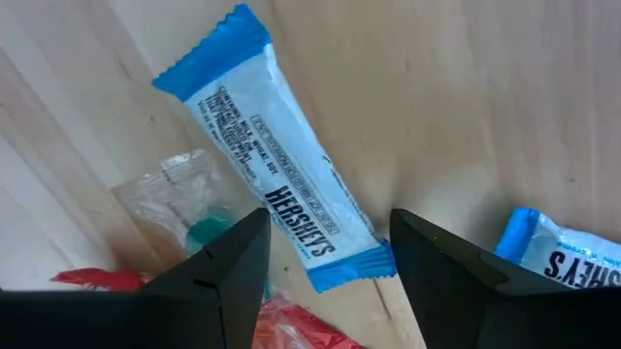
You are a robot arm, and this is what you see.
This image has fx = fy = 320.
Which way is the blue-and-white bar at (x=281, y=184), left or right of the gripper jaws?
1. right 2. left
2
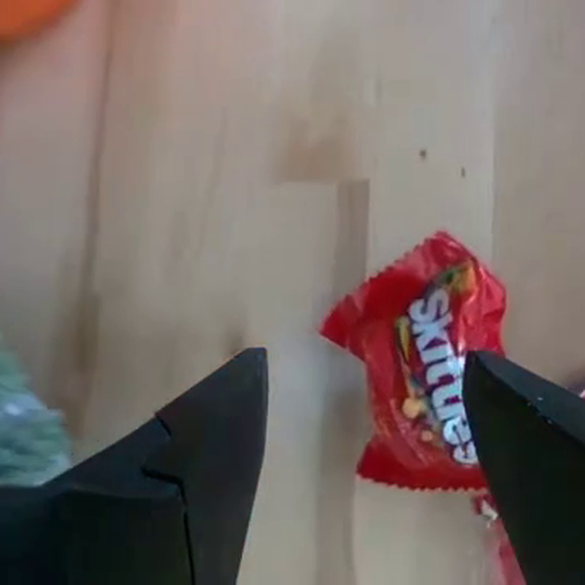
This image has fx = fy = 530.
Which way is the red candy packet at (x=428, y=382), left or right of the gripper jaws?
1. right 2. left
1
